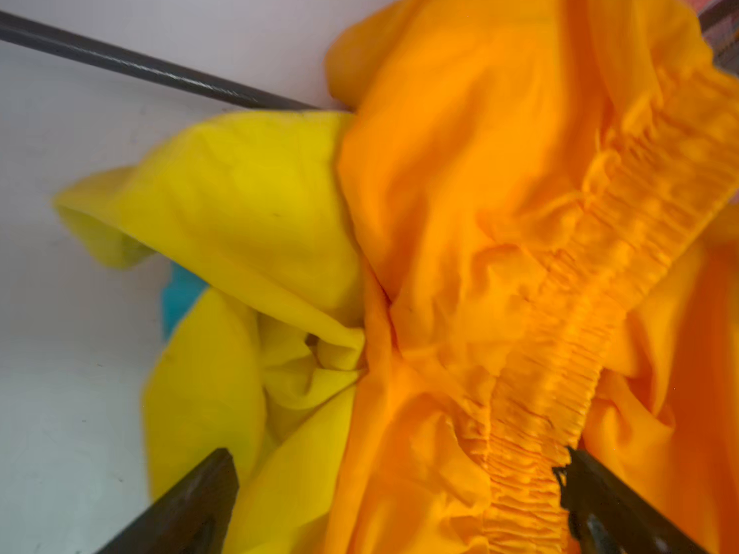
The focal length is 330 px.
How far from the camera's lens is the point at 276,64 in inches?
10.56

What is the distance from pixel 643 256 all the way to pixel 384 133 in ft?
0.383

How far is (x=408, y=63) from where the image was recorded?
138mm

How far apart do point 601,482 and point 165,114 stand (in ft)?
0.931

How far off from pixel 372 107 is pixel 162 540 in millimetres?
143

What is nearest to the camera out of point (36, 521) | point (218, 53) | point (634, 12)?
point (634, 12)

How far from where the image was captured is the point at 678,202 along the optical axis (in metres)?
0.121

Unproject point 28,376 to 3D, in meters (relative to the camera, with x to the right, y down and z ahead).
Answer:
(-0.172, 0.047, 0.184)

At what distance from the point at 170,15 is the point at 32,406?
0.241 metres

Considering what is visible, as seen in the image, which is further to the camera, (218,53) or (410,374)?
(218,53)

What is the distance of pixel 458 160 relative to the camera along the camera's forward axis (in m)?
0.134

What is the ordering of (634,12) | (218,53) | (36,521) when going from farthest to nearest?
1. (218,53)
2. (36,521)
3. (634,12)

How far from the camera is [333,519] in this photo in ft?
0.447

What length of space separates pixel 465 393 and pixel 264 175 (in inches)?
5.06

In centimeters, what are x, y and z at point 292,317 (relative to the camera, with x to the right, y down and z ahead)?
(-3.2, 1.6, 14.3)

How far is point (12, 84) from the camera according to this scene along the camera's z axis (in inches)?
8.02

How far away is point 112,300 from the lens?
0.202 metres

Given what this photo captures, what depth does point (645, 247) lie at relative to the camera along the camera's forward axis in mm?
127

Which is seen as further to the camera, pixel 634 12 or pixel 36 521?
pixel 36 521

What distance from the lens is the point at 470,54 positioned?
0.440 feet

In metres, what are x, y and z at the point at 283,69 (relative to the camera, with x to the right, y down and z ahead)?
(-0.066, -0.152, 0.270)

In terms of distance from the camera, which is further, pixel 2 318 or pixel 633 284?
pixel 2 318

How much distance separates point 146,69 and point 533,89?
229mm
